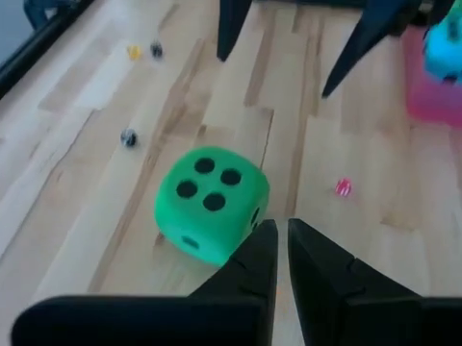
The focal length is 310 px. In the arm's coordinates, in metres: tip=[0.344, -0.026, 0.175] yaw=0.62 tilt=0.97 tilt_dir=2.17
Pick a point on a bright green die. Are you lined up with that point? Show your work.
Bright green die: at (212, 196)
Where the gripper would land if lowered straight down: (260, 327)
Gap right in the picture ≈ -0.041 m
Gap up in the picture ≈ 0.081 m
Picture right, in the arm's axes = (cos(yaw), sin(yaw)) = (cos(0.62), sin(0.62)) = (0.814, 0.581)
Picture up, in the arm's axes = (-sin(yaw), cos(yaw)) = (-0.581, 0.814)
Move = gap right · picture right + gap up · picture up = -0.041 · (0.814, 0.581) + 0.081 · (-0.581, 0.814) = (-0.080, 0.042) m
Target = tip + move = (0.344, -0.026) + (-0.080, 0.042) = (0.264, 0.016) m
Distance to move = √((-0.080)² + 0.042²) = 0.090 m
Lined up (within 0.02 m)? 0.090 ≥ 0.02, so no
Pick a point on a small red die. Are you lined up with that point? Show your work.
Small red die: at (345, 186)
Where the gripper would land if lowered straight down: (260, 327)
Gap right in the picture ≈ 0.092 m
Gap up in the picture ≈ 0.137 m
Picture right, in the arm's axes = (cos(yaw), sin(yaw)) = (cos(0.62), sin(0.62)) = (0.814, 0.581)
Picture up, in the arm's axes = (-sin(yaw), cos(yaw)) = (-0.581, 0.814)
Move = gap right · picture right + gap up · picture up = 0.092 · (0.814, 0.581) + 0.137 · (-0.581, 0.814) = (-0.005, 0.165) m
Target = tip + move = (0.344, -0.026) + (-0.005, 0.165) = (0.339, 0.139) m
Distance to move = √((-0.005)² + 0.165²) = 0.165 m
Lined up (within 0.02 m)? 0.165 ≥ 0.02, so no
